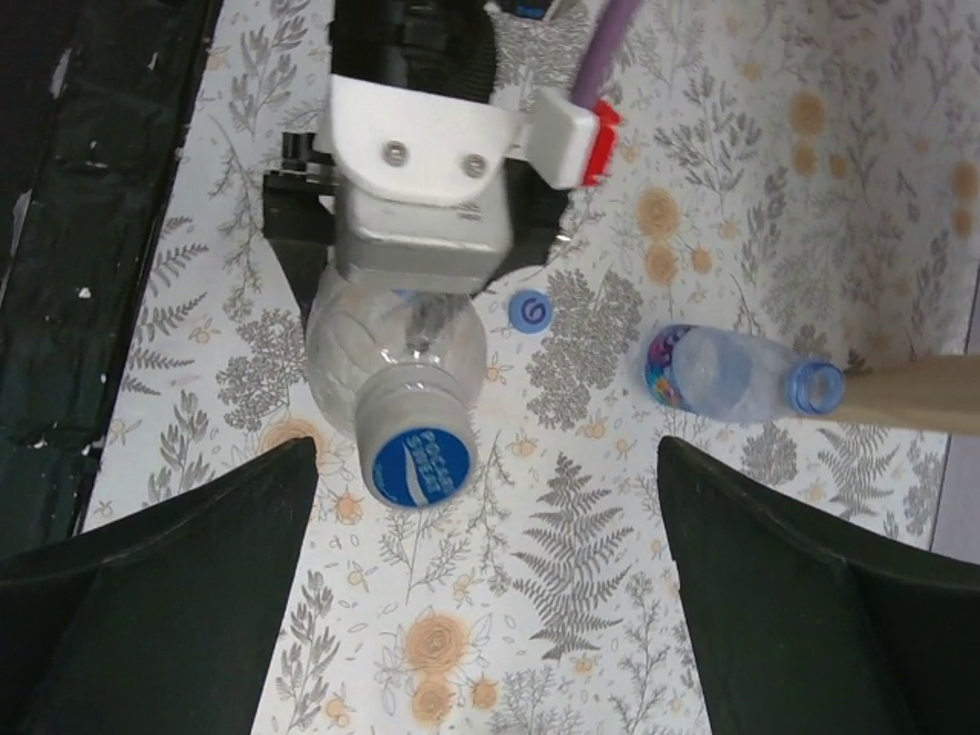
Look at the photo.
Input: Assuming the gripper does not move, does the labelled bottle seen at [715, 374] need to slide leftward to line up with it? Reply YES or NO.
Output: YES
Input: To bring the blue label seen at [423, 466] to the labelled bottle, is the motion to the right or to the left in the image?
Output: right
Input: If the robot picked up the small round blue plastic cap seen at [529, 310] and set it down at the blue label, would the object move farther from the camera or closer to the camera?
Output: closer
